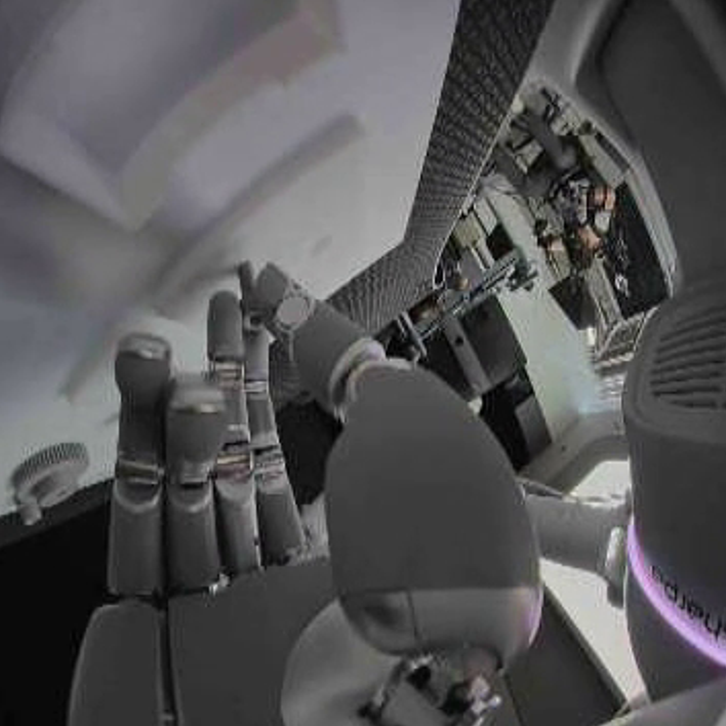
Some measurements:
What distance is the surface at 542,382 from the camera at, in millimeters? 2896 millimeters.
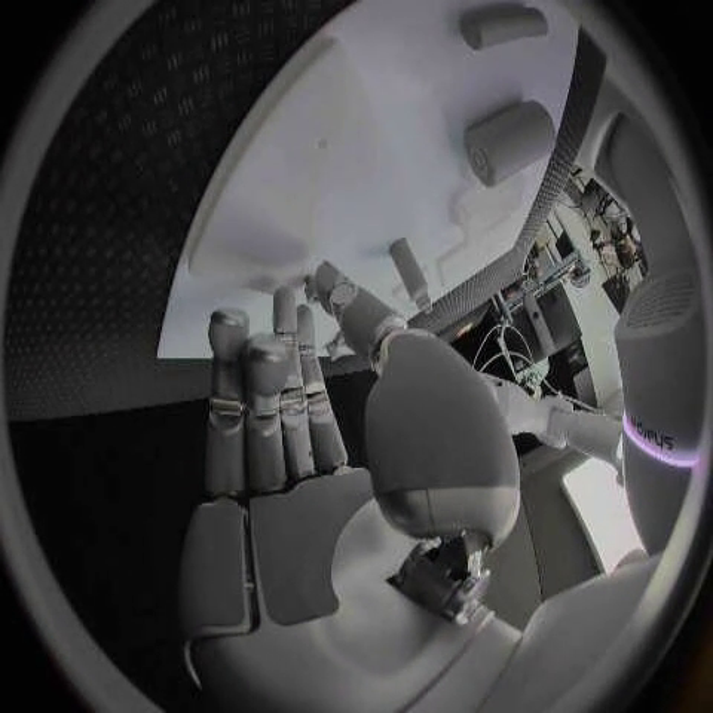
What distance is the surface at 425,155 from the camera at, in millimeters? 92 millimeters.
